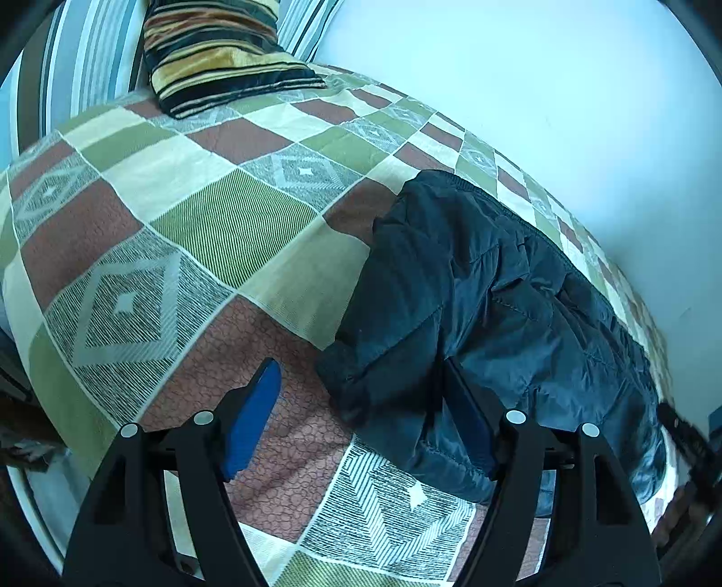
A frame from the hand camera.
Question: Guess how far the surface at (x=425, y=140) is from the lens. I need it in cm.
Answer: About 47.7 cm.

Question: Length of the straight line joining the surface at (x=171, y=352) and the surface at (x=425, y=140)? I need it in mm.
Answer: Around 533 mm.

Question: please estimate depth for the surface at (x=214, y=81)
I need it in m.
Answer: About 0.276 m from the camera.

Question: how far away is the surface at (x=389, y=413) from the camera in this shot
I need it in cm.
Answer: It's roughly 12.3 cm from the lens.

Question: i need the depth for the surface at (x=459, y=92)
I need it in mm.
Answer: It's roughly 639 mm from the lens.

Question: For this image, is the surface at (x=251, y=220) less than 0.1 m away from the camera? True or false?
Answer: false

